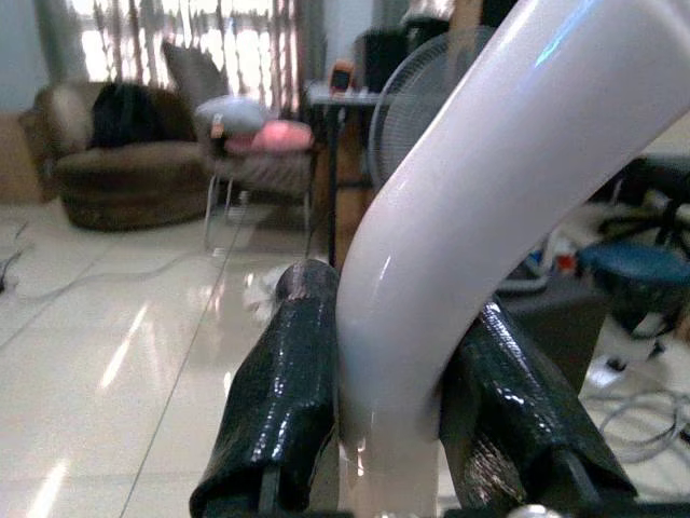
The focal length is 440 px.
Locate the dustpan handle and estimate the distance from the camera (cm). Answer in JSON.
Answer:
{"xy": [474, 217], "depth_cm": 5.9}

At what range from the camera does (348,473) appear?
0.083 m

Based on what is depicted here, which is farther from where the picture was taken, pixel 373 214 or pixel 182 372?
pixel 182 372

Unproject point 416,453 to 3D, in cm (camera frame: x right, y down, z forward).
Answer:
(1.3, 3.6, 7.9)

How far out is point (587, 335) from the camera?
36.63 inches

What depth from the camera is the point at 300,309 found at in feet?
0.236

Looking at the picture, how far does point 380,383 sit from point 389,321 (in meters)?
0.012

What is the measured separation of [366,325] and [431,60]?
847mm

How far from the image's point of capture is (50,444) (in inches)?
35.11

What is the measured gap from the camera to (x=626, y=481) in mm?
55

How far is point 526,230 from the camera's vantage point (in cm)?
6.0

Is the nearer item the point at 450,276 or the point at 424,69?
the point at 450,276

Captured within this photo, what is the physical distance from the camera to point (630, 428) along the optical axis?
3.039 feet

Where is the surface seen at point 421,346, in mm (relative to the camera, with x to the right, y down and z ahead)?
(11, 14, 66)

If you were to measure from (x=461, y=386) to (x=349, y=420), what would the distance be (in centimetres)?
2.3

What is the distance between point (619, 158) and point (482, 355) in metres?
0.033

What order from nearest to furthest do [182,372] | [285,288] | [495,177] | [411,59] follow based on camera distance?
[495,177]
[285,288]
[411,59]
[182,372]

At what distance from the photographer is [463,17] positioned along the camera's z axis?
3.526ft
